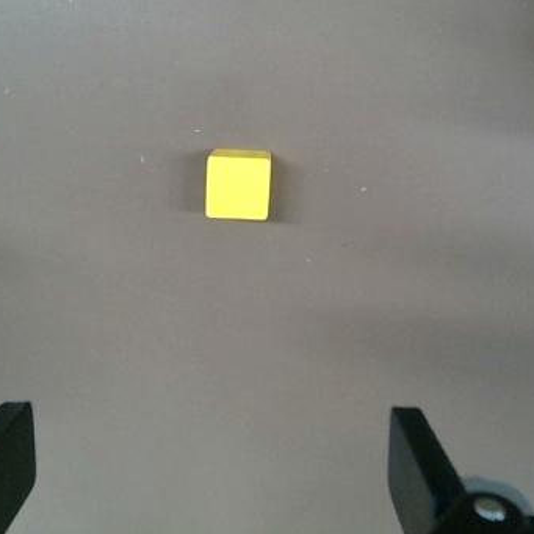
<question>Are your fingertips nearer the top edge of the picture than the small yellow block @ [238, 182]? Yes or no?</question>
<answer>no</answer>
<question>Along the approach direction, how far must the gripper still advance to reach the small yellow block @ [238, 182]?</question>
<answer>32 centimetres</answer>
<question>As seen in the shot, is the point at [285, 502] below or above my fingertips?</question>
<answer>below</answer>
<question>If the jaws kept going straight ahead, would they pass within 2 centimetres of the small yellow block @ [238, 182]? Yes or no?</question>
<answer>no</answer>
